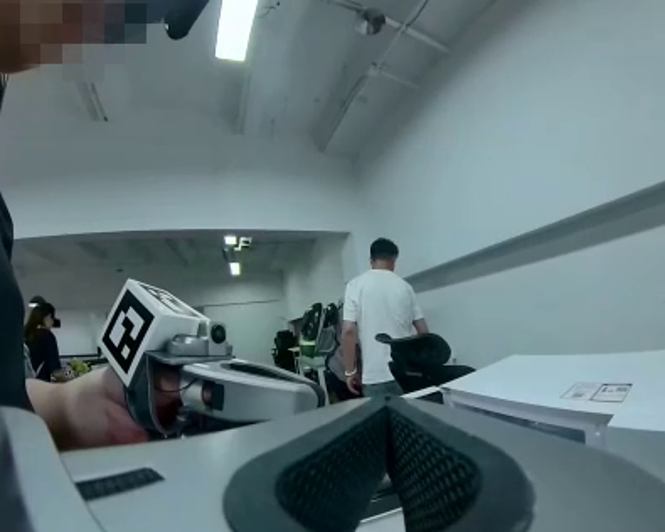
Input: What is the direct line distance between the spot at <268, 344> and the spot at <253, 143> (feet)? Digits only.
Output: 12.7
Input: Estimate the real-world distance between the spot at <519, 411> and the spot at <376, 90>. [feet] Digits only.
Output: 8.4
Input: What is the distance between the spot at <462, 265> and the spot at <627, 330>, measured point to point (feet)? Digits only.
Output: 3.8
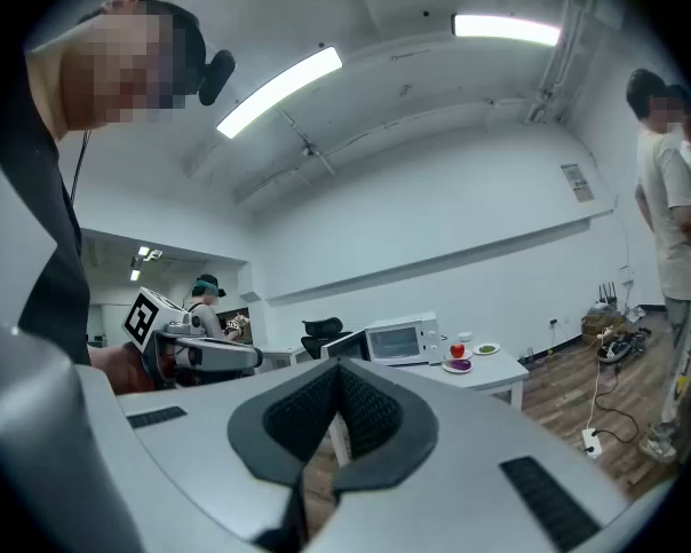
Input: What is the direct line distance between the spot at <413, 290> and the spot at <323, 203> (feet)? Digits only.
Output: 5.6
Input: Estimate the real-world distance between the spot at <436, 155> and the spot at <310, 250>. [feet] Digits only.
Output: 6.9
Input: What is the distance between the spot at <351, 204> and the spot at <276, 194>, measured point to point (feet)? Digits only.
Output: 4.5
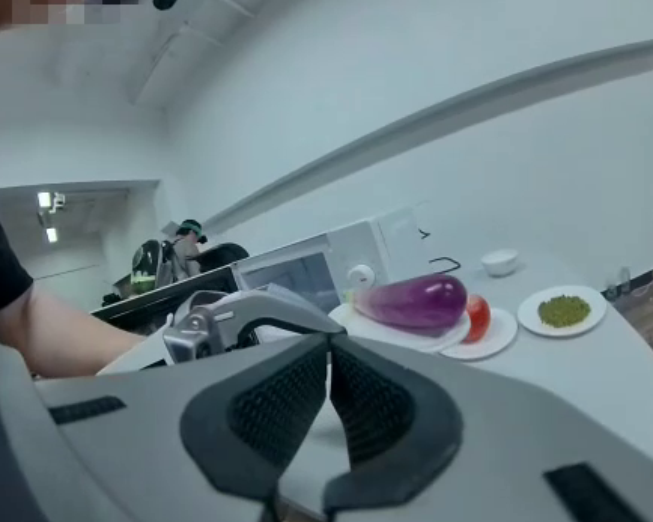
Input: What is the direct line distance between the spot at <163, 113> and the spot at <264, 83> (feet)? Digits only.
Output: 5.8
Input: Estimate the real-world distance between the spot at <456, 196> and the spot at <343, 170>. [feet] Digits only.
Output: 2.5
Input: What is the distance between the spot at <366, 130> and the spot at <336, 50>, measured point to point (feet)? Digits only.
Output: 2.0
